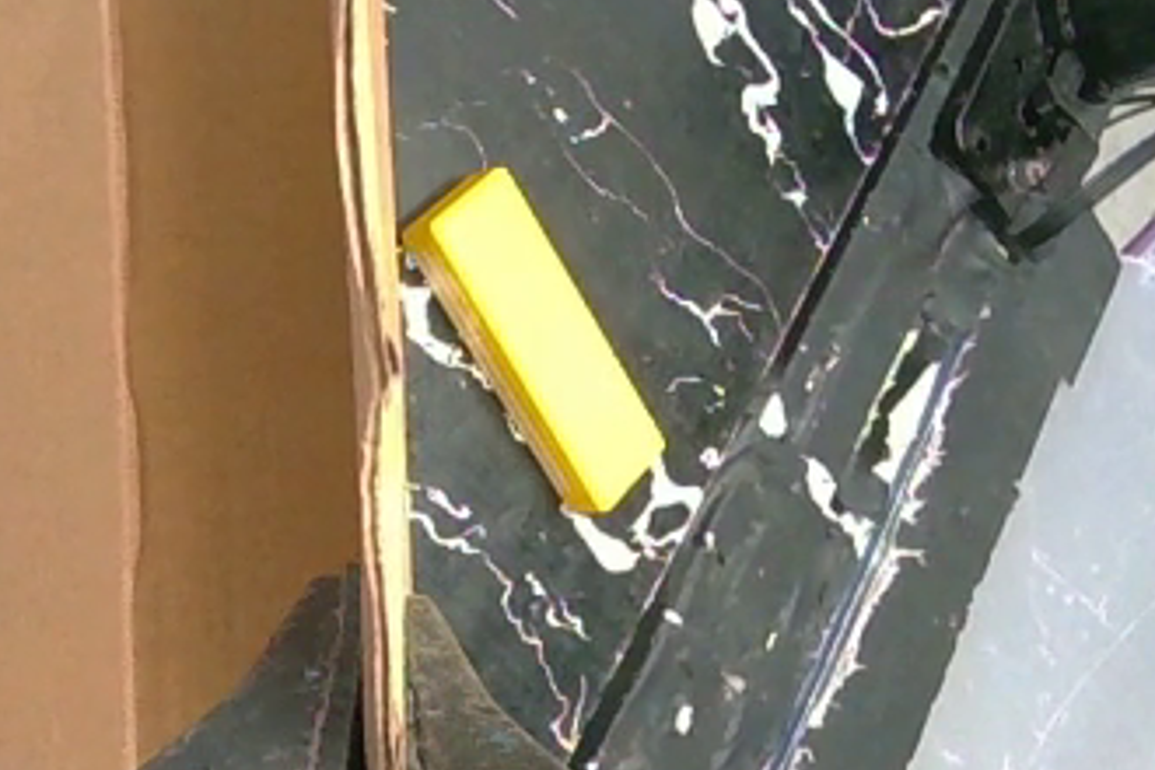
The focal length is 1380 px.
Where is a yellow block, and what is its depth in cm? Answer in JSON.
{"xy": [498, 274], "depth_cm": 33.2}
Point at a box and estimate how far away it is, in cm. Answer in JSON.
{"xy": [131, 344], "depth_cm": 18.7}
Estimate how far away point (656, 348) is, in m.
0.382
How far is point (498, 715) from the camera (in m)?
0.105
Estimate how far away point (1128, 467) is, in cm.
53.0
